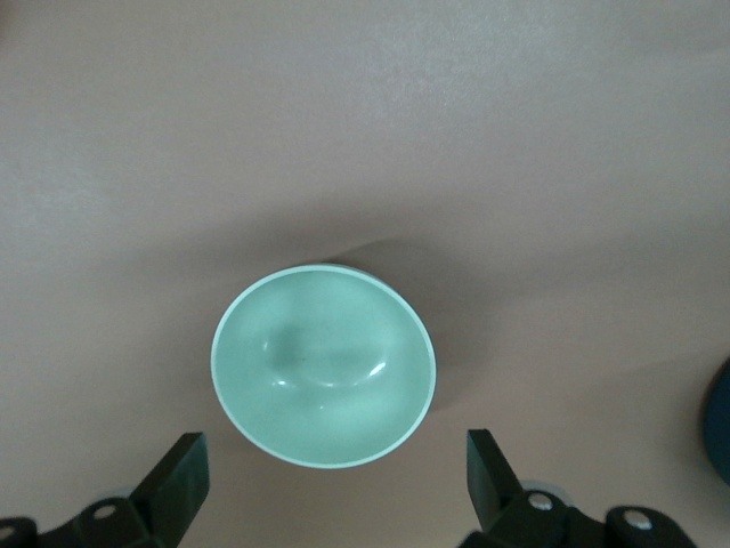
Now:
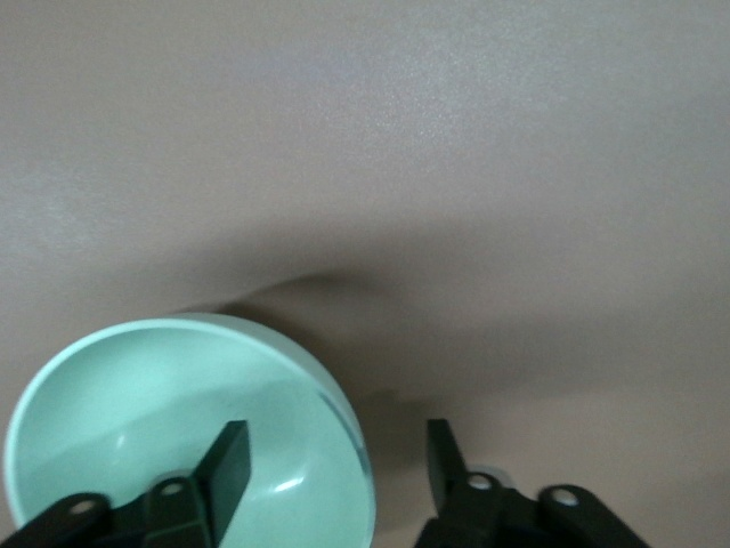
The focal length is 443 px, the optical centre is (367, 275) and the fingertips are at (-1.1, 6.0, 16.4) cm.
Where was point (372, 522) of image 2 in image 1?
[430, 400]
